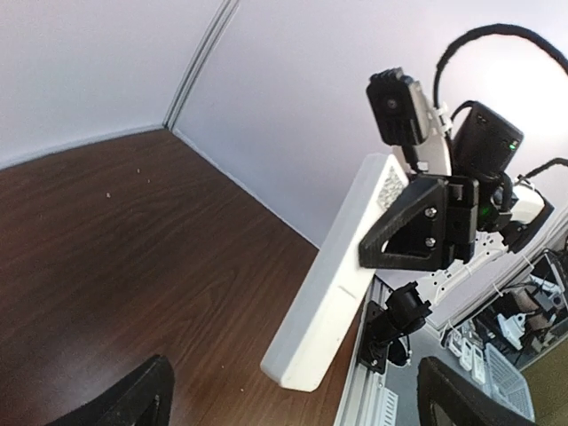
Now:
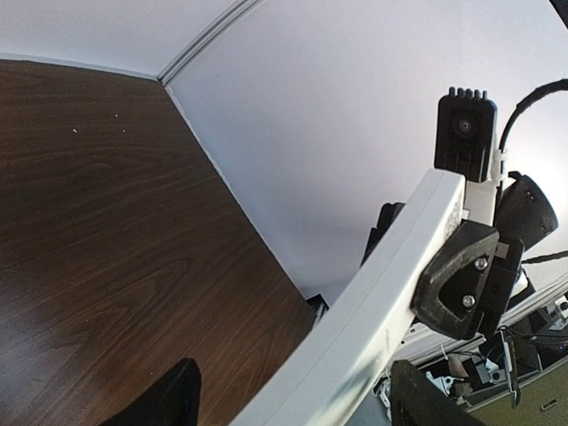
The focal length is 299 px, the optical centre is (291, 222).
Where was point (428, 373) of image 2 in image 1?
[498, 314]
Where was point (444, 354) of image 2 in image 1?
[498, 291]
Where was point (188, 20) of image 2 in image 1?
[169, 68]
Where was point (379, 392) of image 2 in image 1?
[447, 344]
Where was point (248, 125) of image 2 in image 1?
[255, 138]
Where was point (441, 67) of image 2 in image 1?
[403, 25]
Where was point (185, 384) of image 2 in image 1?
on the gripper
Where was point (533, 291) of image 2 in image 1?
[552, 208]
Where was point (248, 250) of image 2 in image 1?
[287, 246]
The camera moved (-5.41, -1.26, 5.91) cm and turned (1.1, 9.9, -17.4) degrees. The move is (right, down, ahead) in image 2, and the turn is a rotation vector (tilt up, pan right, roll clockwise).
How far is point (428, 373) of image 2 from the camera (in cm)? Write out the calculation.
In image 1: (498, 314)
Lens distortion: too large to triangulate
Depth ≈ 119.9 cm
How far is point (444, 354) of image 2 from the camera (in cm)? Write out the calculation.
In image 1: (498, 291)
Lens distortion: too large to triangulate
Depth ≈ 67.7 cm
